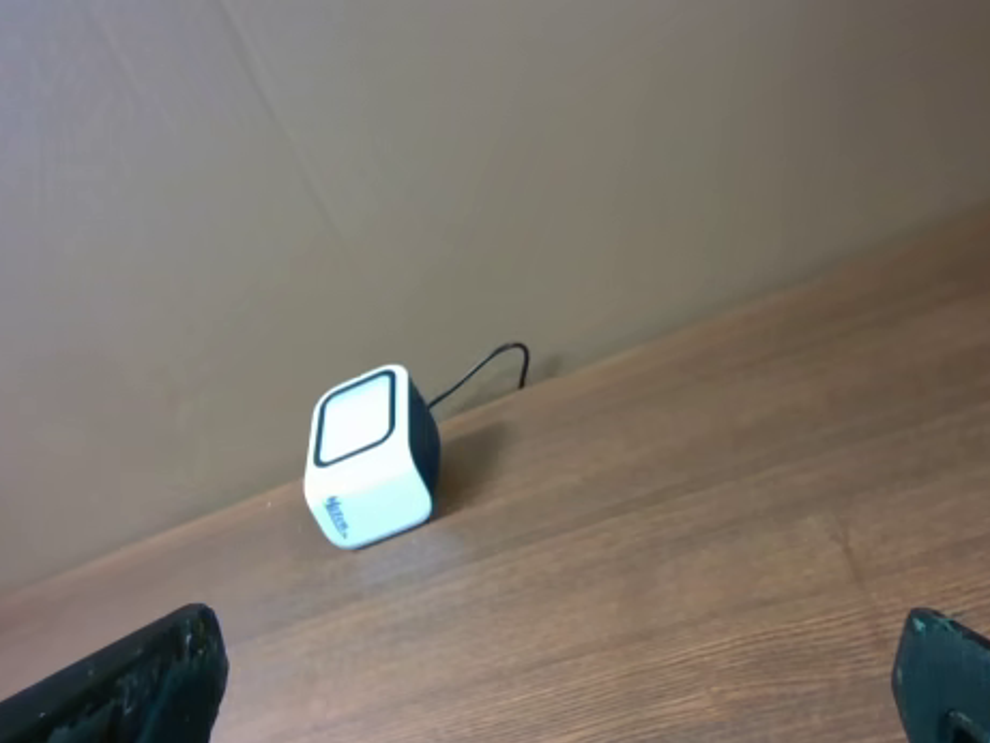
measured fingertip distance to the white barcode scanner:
0.449 m
